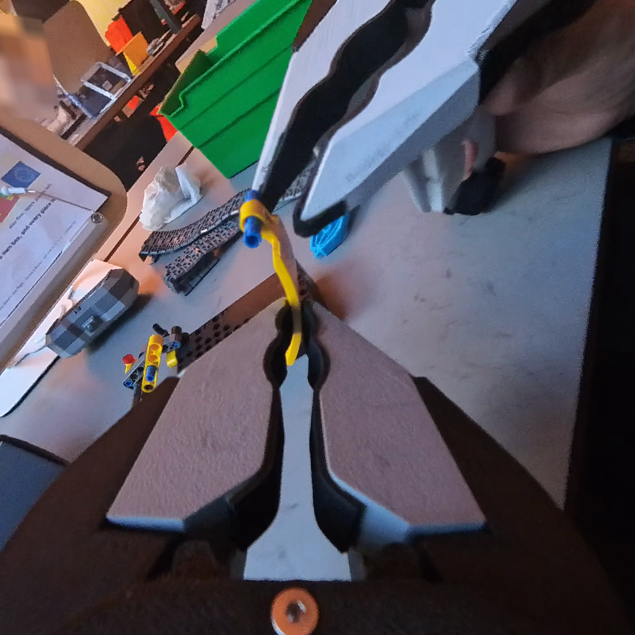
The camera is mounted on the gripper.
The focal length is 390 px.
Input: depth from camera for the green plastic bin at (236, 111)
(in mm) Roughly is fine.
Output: As far as I can tell, the green plastic bin at (236, 111) is 430 millimetres from the camera.
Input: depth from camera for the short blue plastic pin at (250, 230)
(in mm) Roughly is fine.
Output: As far as I can tell, the short blue plastic pin at (250, 230) is 115 millimetres from the camera.
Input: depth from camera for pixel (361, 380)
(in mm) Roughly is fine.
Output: As far as I can tell, pixel (361, 380) is 94 millimetres from the camera.
